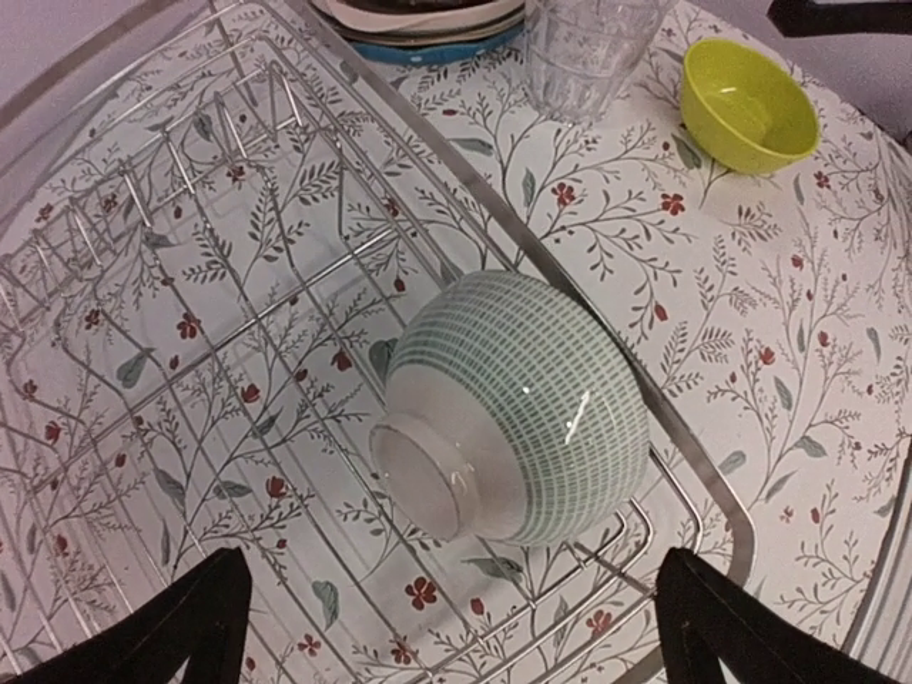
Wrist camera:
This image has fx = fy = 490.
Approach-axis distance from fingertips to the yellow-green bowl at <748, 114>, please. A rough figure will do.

~0.29 m.

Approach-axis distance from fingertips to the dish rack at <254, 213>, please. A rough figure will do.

~0.23 m.

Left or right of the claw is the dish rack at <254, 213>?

Left.

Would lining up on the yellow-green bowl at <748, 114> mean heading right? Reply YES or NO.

YES.

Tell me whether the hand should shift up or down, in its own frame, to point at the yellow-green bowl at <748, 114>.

Up.

